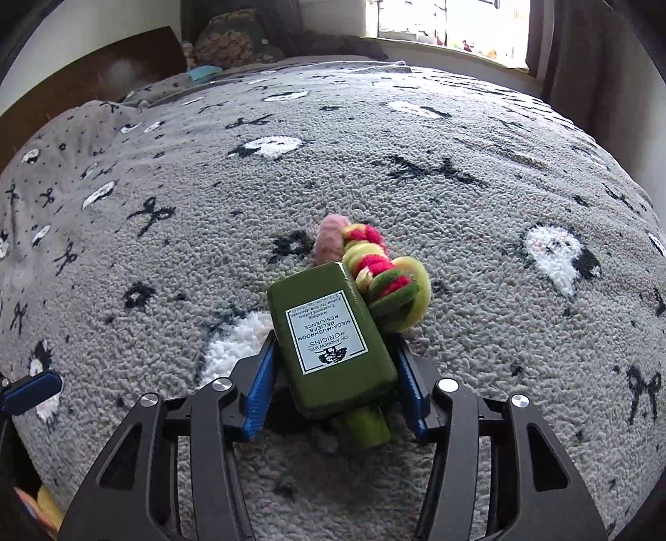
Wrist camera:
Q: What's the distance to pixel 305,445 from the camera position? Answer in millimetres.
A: 92
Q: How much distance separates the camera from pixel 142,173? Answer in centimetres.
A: 28.1
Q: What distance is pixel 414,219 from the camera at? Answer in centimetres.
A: 16.8
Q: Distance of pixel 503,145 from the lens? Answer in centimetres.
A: 25.3
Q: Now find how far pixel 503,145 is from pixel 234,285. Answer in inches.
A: 13.9
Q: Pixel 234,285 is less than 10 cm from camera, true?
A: Nope.
